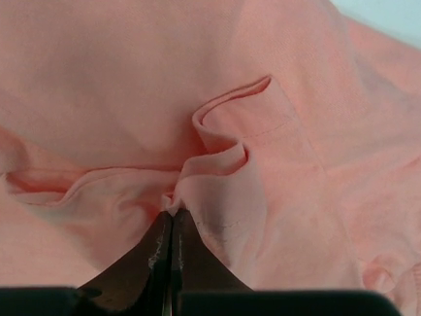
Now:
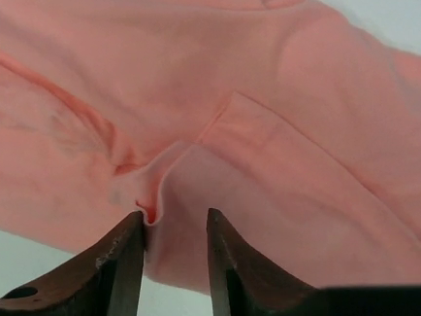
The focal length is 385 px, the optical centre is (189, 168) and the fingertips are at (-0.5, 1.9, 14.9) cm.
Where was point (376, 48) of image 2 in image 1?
[333, 15]
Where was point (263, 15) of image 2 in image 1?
out of view
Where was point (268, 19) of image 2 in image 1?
out of view
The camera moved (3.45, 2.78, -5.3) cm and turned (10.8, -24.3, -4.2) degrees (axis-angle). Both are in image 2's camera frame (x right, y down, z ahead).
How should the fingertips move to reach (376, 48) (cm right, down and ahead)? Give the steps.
Same point in image 1: (333, 15)
Lens distortion: small
Without the rotation = (333, 15) rotated by (-10.8, 24.3, 4.2) degrees = (565, 82)
Parallax in x = 565 - 376 = 189 px
Pixels from centre = 565 - 189 = 376 px
Depth = (focal length * move right - pixels from centre * move ahead) / parallax = (385 * 3.45 - 376 * (-5.3)) / 189 = (1328.25 - (-1992.8)) / 189 = 3321.05 / 189 = 17.6 cm
Right of the camera ≈ 8.7 cm
Down from the camera ≈ -5.5 cm
Offset = (right, down, depth) - fingertips = (8.7, -5.5, 17.6) - (-0.5, 1.9, 14.9) = (9.2, -7.4, 2.7) cm
Between the fingers? no
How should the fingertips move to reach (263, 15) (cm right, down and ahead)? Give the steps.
Same point in image 1: out of view, so can't triangulate
Estimated depth ≈ 17.3 cm
Right of the camera = (x - centre x) * depth / focal length = (263 - 189) * 17.3 / 385 = 3.3 cm
Down from the camera = (y - centre y) * depth / focal length = (15 - 168) * 17.3 / 385 = -6.9 cm
Offset = (right, down, depth) - fingertips = (3.3, -6.9, 17.3) - (-0.5, 1.9, 14.9) = (3.8, -8.8, 2.4) cm
Between the fingers? no
